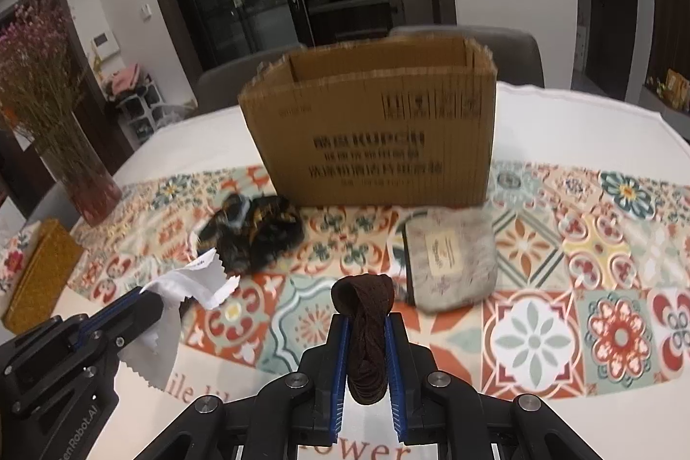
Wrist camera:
If pixel size alone were used to judge real size, would that method overestimate or underestimate the brown sock at <362, 298> relative to the patterned tile runner at <591, 235>? -> Overestimate
If the picture were rotated 90 degrees to the left, would the patterned tile runner at <591, 235> sit above or below the grey fabric pouch at <451, 245>? -> Above
Would a person facing the camera see the patterned tile runner at <591, 235> to the left of the brown sock at <362, 298>? -> Yes
